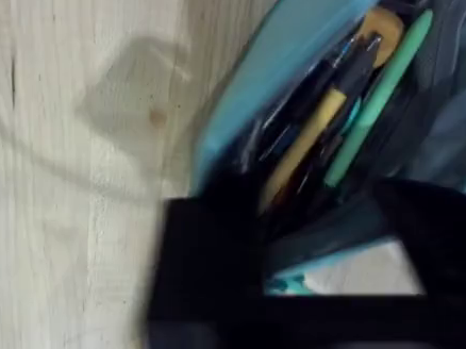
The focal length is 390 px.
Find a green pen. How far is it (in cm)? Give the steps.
Location: (396, 67)
Edges: (326, 185), (430, 9)
Apparent size = √((430 − 326)² + (185 − 9)²) = 204 px
True size ≈ 11.5 cm
Depth = focal length × true size ÷ apparent size = 390 × 11.5 ÷ 204 = 22.0 cm
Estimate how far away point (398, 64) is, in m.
0.22
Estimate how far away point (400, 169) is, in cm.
22.6
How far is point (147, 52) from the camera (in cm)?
23.4
